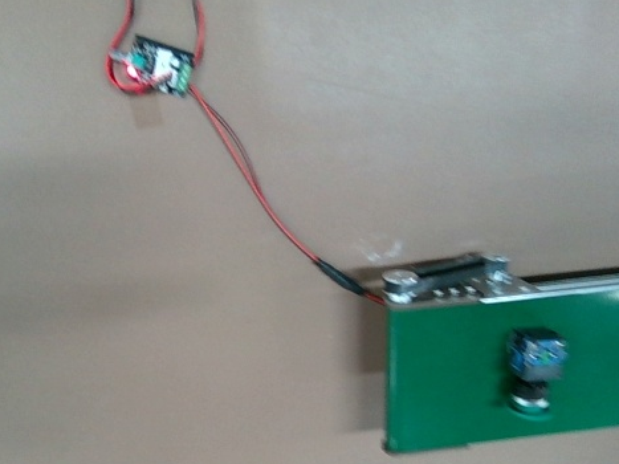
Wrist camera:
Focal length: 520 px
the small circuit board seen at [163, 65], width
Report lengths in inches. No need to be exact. around 1 in
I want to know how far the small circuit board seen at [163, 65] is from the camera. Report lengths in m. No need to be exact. around 0.41 m
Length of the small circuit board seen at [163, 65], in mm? around 51 mm
